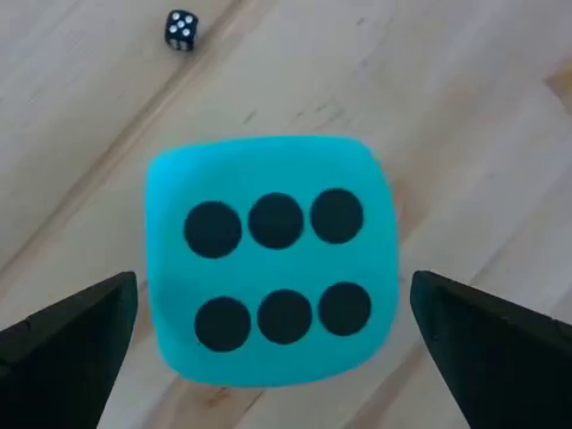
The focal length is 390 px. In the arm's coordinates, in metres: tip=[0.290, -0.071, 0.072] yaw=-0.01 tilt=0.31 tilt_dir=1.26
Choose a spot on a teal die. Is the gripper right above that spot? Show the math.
Teal die: at (269, 277)
Going straight down, the gripper lands at: (273, 279)
Error right in the image: about -0.001 m
Error up in the image: about 0.001 m
Image right, in the arm's axes = (cos(yaw), sin(yaw)) = (cos(-0.01), sin(-0.01)) = (1.000, -0.010)
Image up, in the arm's axes = (-sin(yaw), cos(yaw)) = (0.010, 1.000)
Move = error right * image right + error up * image up = -0.001 * (1.000, -0.010) + 0.001 * (0.010, 1.000) = (-0.001, 0.001) m
Target = tip + move = (0.290, -0.071) + (-0.001, 0.001) = (0.289, -0.070) m
Length of the move = sqrt((-0.001)^2 + 0.001^2) = 0.001 m
Lined up (within 0.02 m)? 0.001 < 0.02, so yes
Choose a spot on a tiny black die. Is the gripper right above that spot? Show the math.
Tiny black die: at (179, 28)
Going straight down, the gripper lands at: (273, 279)
Error right in the image: about -0.032 m
Error up in the image: about 0.102 m
Image right, in the arm's axes = (cos(yaw), sin(yaw)) = (cos(-0.01), sin(-0.01)) = (1.000, -0.010)
Image up, in the arm's axes = (-sin(yaw), cos(yaw)) = (0.010, 1.000)
Move = error right * image right + error up * image up = -0.032 * (1.000, -0.010) + 0.102 * (0.010, 1.000) = (-0.031, 0.102) m
Target = tip + move = (0.290, -0.071) + (-0.031, 0.102) = (0.259, 0.031) m
Length of the move = sqrt((-0.031)^2 + 0.102^2) = 0.107 m
Lined up (within 0.02 m)? 0.107 >= 0.02, so no
